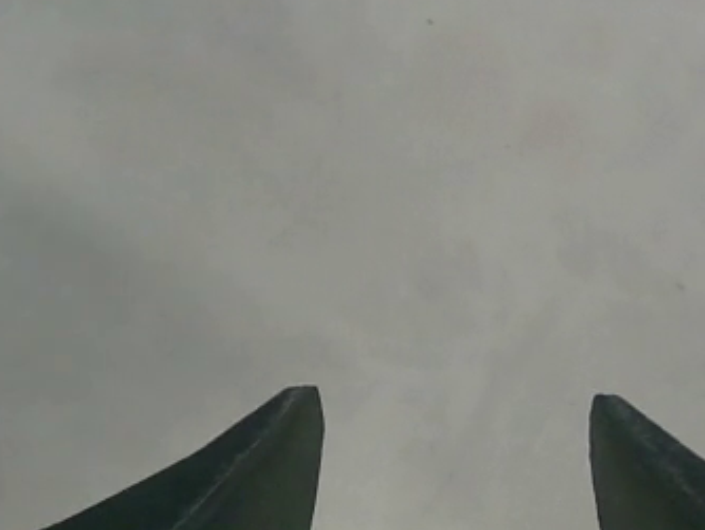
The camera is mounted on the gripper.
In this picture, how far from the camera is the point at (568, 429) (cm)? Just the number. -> 29.4
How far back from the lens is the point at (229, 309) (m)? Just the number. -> 0.268
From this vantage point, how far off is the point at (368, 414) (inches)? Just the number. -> 10.9
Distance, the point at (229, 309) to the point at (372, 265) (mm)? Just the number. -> 49
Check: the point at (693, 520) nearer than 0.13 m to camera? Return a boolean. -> true
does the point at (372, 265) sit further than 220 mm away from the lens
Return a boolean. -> true
